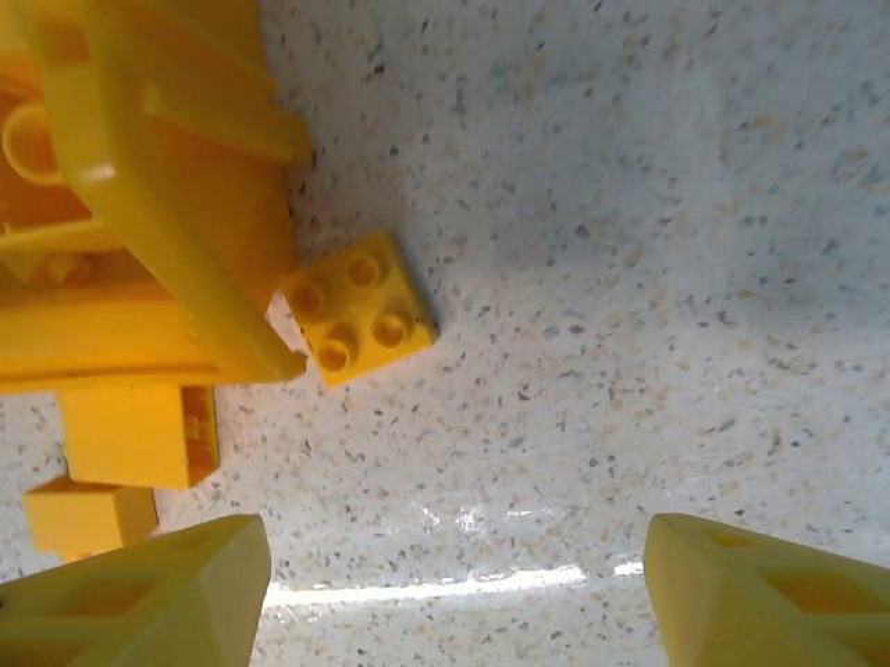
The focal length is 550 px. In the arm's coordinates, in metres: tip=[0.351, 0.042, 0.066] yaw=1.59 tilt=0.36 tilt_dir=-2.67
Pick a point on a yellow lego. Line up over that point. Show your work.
Yellow lego: pixel (356, 305)
Where the gripper would land: (487, 437)
Offset right in the picture ≈ -0.031 m
Offset up in the picture ≈ 0.038 m
Picture right, in the arm's axes = (cos(yaw), sin(yaw)) = (cos(1.59), sin(1.59)) = (-0.019, 1.000)
Picture up, in the arm's axes = (-sin(yaw), cos(yaw)) = (-1.000, -0.019)
Move = offset right × picture right + offset up × picture up = -0.031 × (-0.019, 1.000) + 0.038 × (-1.000, -0.019) = (-0.037, -0.032) m
New position = tip + move = (0.351, 0.042) + (-0.037, -0.032) = (0.314, 0.010) m
Distance to move = √((-0.037)² + (-0.032)²) = 0.049 m
Already lined up (within 0.02 m)? 0.049 ≥ 0.02, so no
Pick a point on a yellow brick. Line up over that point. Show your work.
Yellow brick: pixel (131, 437)
Where the gripper would land: (487, 437)
Offset right in the picture ≈ -0.097 m
Offset up in the picture ≈ 0.001 m
Picture right, in the arm's axes = (cos(yaw), sin(yaw)) = (cos(1.59), sin(1.59)) = (-0.019, 1.000)
Picture up, in the arm's axes = (-sin(yaw), cos(yaw)) = (-1.000, -0.019)
Move = offset right × picture right + offset up × picture up = -0.097 × (-0.019, 1.000) + 0.001 × (-1.000, -0.019) = (0.001, -0.097) m
New position = tip + move = (0.351, 0.042) + (0.001, -0.097) = (0.352, -0.055) m
Distance to move = √(0.001² + (-0.097)²) = 0.097 m
Already lined up (within 0.02 m)? 0.097 ≥ 0.02, so no
